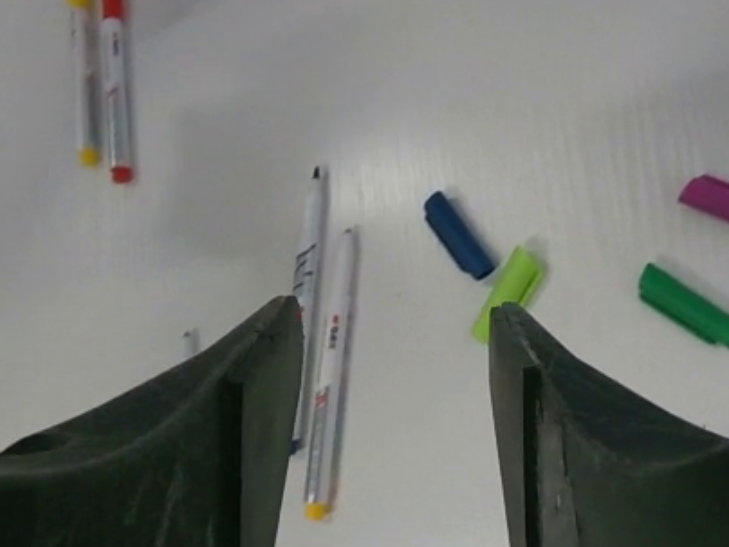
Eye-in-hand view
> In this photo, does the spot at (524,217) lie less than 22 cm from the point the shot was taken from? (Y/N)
N.
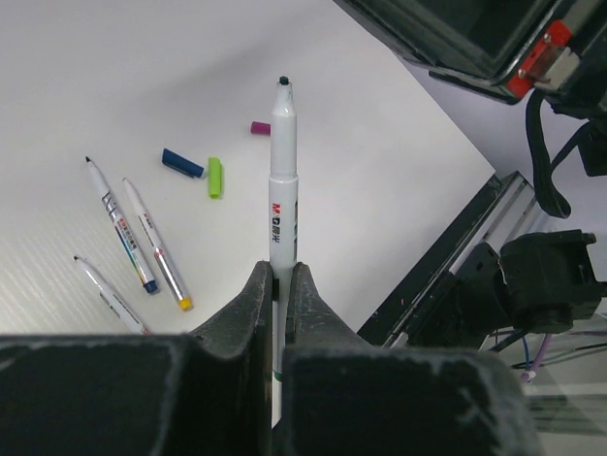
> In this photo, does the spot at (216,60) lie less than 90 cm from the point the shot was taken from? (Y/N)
Y.
